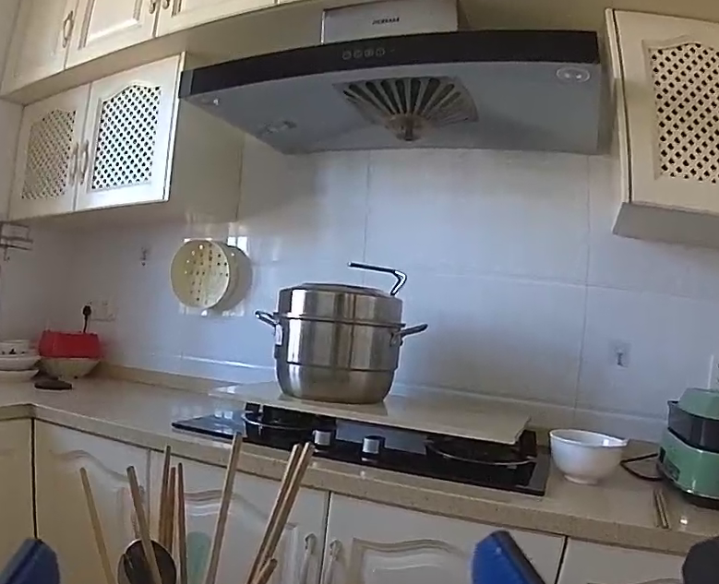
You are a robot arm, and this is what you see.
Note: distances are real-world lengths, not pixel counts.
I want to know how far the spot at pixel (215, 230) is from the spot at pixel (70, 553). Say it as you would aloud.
One hundred six centimetres
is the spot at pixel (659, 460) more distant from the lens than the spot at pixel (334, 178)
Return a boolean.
False
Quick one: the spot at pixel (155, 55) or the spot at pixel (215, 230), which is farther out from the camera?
The spot at pixel (215, 230)
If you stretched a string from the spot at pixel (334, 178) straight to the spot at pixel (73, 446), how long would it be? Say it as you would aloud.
One hundred one centimetres
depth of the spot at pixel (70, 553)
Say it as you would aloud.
One hundred sixteen centimetres
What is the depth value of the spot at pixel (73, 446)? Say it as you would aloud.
One hundred seventeen centimetres
